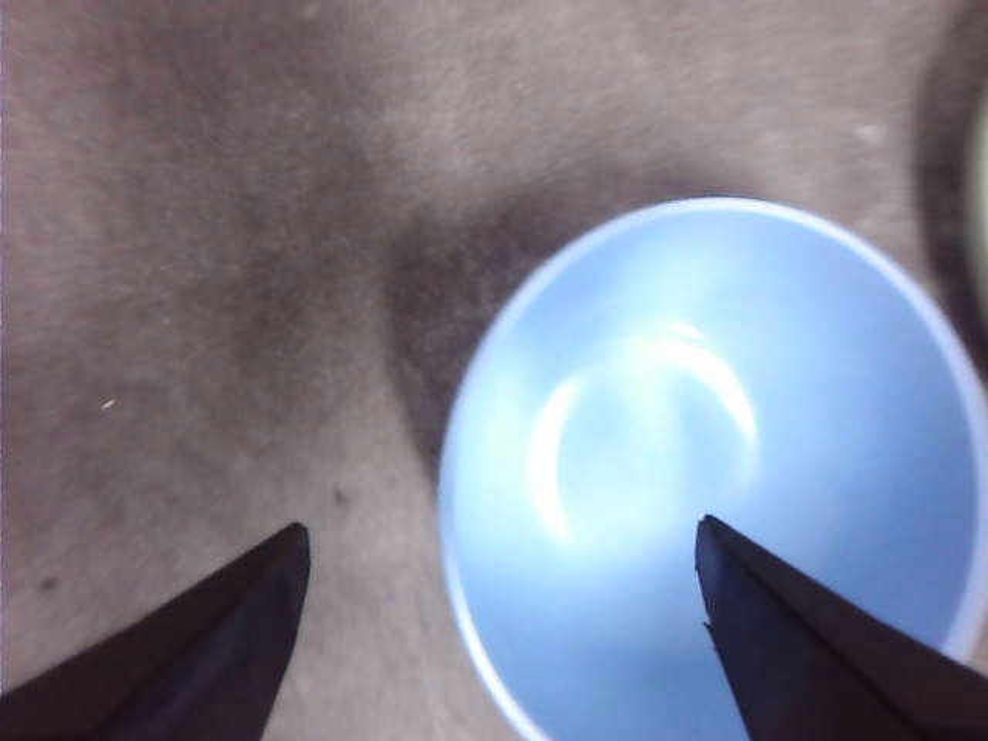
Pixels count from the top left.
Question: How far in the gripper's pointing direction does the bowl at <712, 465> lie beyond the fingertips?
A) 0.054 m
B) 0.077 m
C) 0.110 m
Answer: B

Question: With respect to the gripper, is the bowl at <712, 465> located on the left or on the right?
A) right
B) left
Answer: A

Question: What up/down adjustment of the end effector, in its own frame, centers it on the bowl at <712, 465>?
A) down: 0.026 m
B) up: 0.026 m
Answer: A

